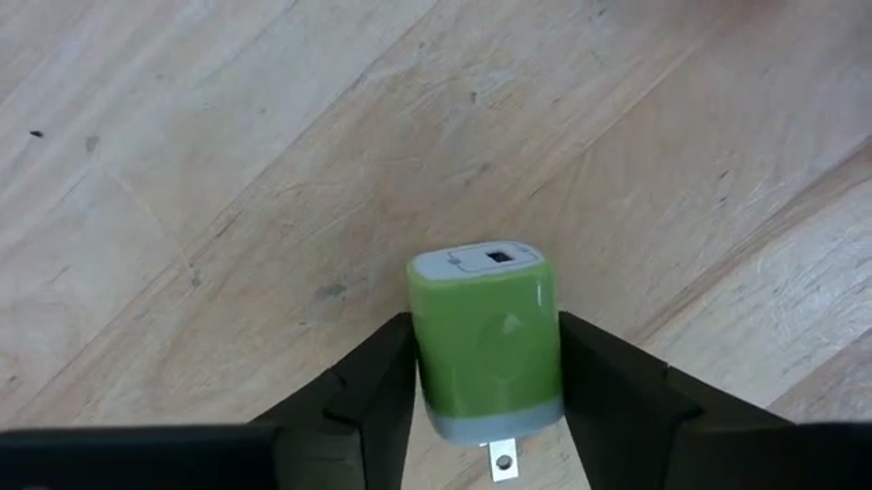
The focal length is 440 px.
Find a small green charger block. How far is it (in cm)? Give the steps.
Position in the image: (483, 301)
Edge pixels: (420, 352), (557, 333)
Size in the image = sqrt((557 - 420)**2 + (352 - 333)**2) = 138 px
True size ~ 2.7 cm
Distance from the camera = focal length * true size / size in the image = 440 * 2.7 / 138 = 8.6 cm
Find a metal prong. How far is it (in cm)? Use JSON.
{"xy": [500, 448], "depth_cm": 9.4}
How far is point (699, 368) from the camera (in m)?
0.120
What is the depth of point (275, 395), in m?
0.113
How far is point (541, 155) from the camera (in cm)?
10.3
